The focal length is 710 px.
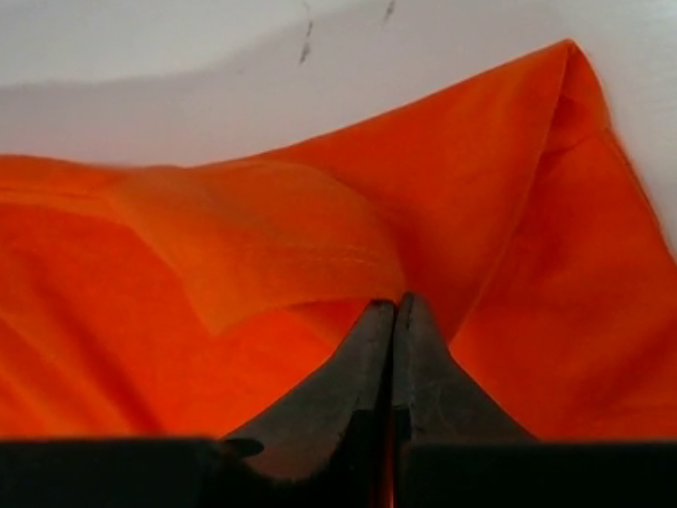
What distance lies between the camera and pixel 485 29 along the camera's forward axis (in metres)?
0.270

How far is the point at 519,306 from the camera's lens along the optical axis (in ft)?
0.899

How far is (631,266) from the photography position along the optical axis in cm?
25.4

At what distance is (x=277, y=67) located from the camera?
0.325 metres

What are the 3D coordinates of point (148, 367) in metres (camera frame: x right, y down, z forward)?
(-0.103, 0.061, 0.406)

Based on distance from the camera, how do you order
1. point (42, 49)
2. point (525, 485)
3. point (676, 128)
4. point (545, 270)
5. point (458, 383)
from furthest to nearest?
point (42, 49) > point (545, 270) > point (676, 128) > point (458, 383) > point (525, 485)

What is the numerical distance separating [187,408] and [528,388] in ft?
0.639

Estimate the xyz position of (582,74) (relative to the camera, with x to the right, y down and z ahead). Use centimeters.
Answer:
(8.9, -6.6, 24.8)

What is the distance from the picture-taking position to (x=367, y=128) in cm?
30.0

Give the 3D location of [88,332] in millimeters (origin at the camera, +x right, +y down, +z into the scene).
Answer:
(-140, 44, 424)

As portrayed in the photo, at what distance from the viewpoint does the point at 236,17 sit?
0.331 m

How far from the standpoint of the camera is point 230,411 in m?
0.379

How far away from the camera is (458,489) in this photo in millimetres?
32

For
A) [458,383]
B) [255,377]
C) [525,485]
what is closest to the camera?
[525,485]

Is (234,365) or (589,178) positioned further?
(234,365)

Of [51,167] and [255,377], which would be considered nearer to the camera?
[255,377]

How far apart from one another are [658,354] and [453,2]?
0.515 feet

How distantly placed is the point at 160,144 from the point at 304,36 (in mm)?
104

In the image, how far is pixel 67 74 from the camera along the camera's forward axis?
0.399 m

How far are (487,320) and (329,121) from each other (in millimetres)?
112

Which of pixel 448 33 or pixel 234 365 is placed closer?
pixel 448 33

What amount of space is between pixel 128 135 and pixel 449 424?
336 mm
